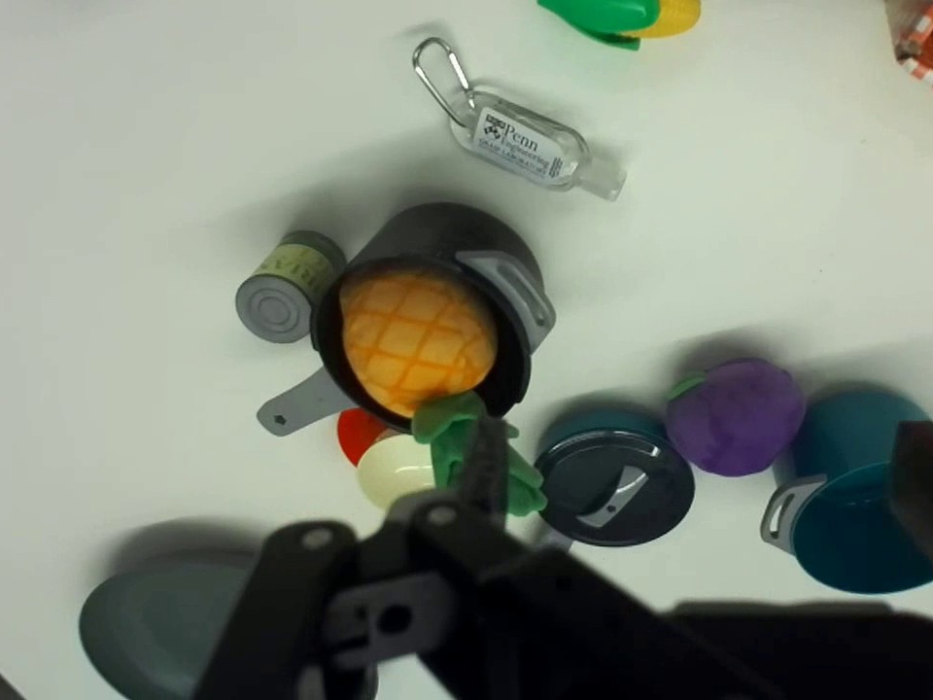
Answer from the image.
Question: Would a person carrying the small pan @ (445, 236) over to the purple toy have to move it toward the right or the left side of the photo? Return JSON.
Answer: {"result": "right"}

Question: Given the purple toy, is the small pan @ (445, 236) down or up from it in the picture? Return JSON.
Answer: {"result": "up"}

Question: Is the purple toy too wide to go between the gripper's fingers at their full opening of 0.05 metres? Return JSON.
Answer: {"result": true}

